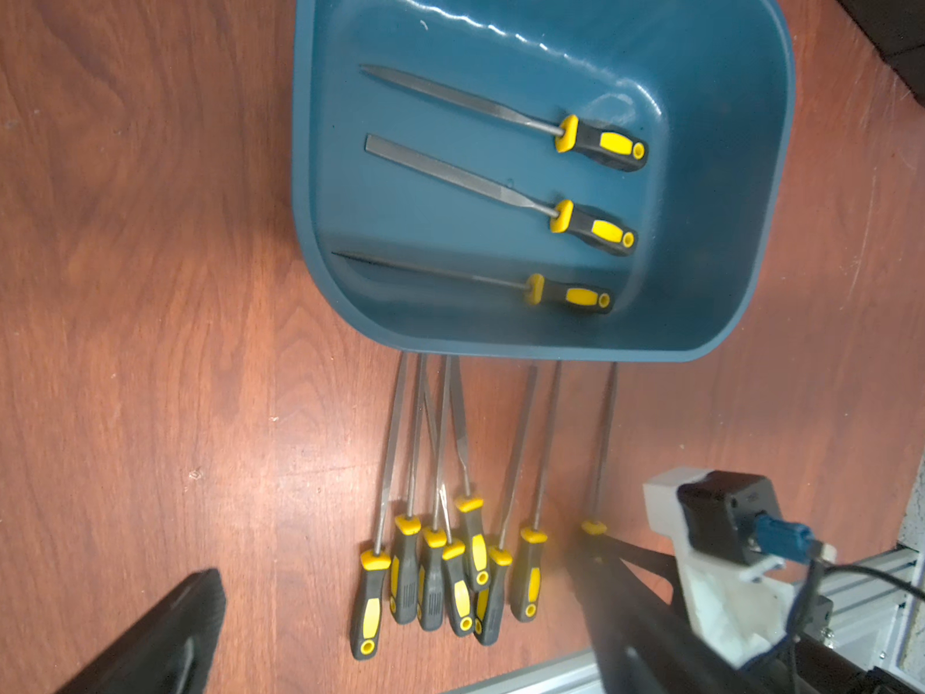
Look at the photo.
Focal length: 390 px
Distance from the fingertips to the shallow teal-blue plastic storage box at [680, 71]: 284mm.
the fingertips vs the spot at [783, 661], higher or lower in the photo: Higher.
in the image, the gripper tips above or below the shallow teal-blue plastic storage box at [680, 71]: Below.
